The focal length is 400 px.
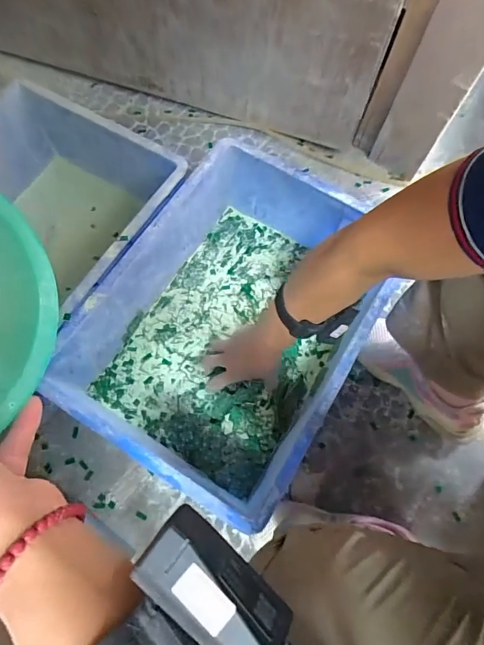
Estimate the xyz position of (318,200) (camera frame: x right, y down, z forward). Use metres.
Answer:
(0.121, -0.193, 0.631)

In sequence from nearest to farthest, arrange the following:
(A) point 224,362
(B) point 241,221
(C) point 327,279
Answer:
(C) point 327,279 < (A) point 224,362 < (B) point 241,221

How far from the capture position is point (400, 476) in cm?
62.5

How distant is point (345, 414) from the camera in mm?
666

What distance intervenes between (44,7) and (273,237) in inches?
26.38

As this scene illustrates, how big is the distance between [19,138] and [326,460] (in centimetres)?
80.0

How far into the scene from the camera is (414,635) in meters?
0.222

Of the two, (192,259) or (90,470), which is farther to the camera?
(192,259)

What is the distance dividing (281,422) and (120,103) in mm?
757

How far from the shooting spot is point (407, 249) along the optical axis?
12.89 inches

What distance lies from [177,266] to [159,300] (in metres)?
0.072

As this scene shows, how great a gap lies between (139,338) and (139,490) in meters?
0.245

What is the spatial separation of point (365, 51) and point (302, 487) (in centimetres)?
69.0

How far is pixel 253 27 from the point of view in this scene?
0.661 m

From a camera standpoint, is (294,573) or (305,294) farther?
(305,294)

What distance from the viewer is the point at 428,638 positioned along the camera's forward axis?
22.3cm

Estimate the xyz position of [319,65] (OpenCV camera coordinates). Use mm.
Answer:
(133, -438, 680)

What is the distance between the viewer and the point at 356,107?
737 millimetres

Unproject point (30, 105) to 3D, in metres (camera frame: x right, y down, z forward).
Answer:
(-0.366, -0.376, 0.693)

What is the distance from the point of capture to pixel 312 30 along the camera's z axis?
0.631 metres

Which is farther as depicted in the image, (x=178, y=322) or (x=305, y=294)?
(x=178, y=322)

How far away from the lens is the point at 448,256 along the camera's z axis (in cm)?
31.2

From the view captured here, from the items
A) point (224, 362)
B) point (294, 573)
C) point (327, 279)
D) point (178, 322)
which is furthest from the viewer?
point (178, 322)
